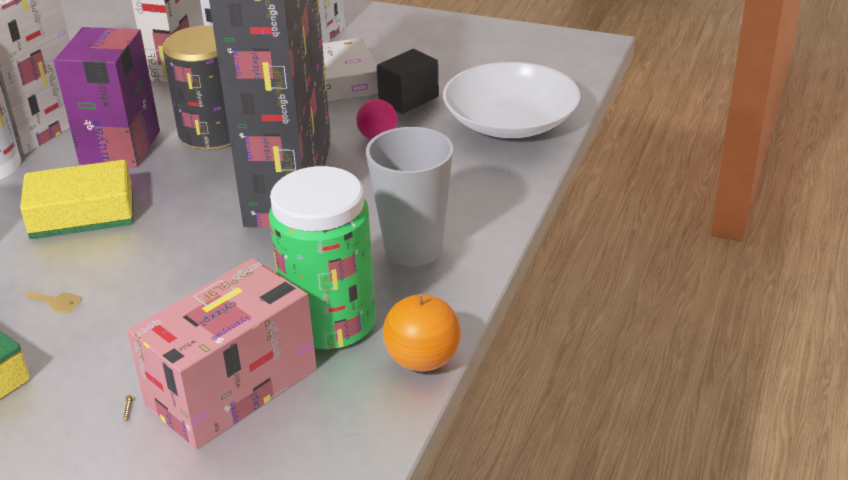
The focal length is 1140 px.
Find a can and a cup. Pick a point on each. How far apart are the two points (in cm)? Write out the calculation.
Can: at (196, 88), depth ≈ 114.9 cm
Cup: at (411, 192), depth ≈ 96.7 cm
Offset across the image ≈ 24.5 cm
Depth offset = 114.9 − 96.7 = 18.2 cm
Distance = √(offset across the image² + depth offset²) = √(24.5² + 18.2²) = 30.5 cm
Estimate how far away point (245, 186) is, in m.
1.053
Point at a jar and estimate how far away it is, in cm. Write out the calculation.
Position in the image: (326, 250)
Edges: (315, 167), (328, 348)
Apparent size = √((328 − 315)² + (348 − 167)²) = 181 px
True size ≈ 14.7 cm
Distance from the camera = focal length × true size ÷ apparent size = 1140 × 14.7 ÷ 181 = 92.6 cm
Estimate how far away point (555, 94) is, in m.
1.239
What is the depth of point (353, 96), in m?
1.275
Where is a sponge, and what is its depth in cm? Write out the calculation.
Position in the image: (77, 199)
Edges: (20, 207), (132, 191)
Apparent size = √((132 − 20)² + (207 − 191)²) = 113 px
True size ≈ 10.2 cm
Distance from the camera = focal length × true size ÷ apparent size = 1140 × 10.2 ÷ 113 = 102.9 cm
